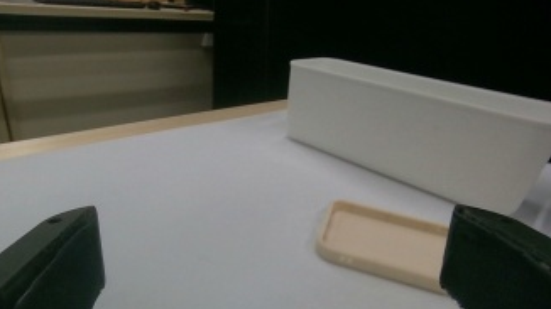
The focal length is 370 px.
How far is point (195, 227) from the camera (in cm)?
28.6
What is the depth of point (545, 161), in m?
0.30
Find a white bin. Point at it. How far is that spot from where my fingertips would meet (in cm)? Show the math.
Where the fingertips would meet: at (265, 222), depth ≈ 11.4 cm
White bin: at (458, 139), depth ≈ 32.9 cm
Ahead = object depth - fingertip depth = 32.9 - 11.4 = 21.5 cm
Right of the fingertips ≈ 19.4 cm
Down from the fingertips ≈ -6.1 cm
Distance = √(ahead² + right² + down²) = √(21.5² + 19.4² + (-6.1)²) = 29.6 cm
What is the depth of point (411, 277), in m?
0.25
